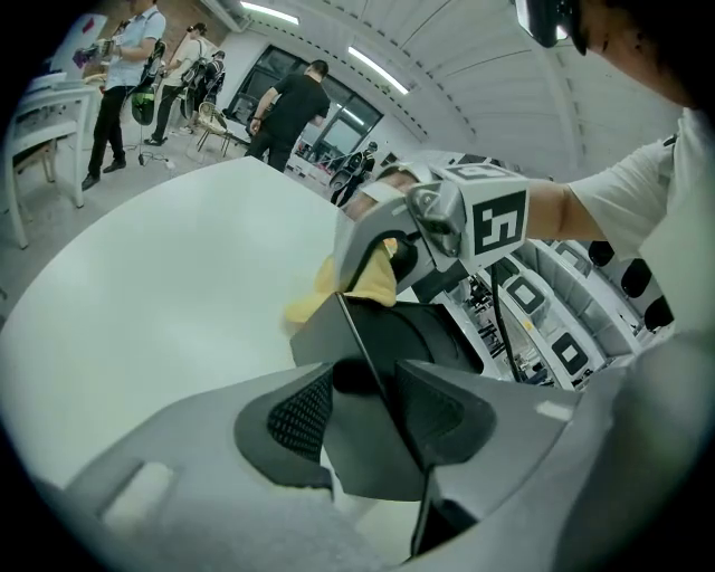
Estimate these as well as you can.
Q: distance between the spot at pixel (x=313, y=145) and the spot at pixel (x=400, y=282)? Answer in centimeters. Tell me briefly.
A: ~506 cm
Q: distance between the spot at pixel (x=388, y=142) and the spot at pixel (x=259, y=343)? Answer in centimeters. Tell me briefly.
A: ~508 cm
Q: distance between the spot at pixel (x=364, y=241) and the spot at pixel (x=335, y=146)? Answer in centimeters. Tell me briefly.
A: ~500 cm
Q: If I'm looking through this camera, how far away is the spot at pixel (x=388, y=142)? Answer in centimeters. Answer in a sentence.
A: The camera is 358 cm from the spot at pixel (x=388, y=142).
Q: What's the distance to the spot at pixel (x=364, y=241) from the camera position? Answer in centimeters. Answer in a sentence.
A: The depth is 14 cm.
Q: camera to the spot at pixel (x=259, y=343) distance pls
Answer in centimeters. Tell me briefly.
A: Around 16 cm.
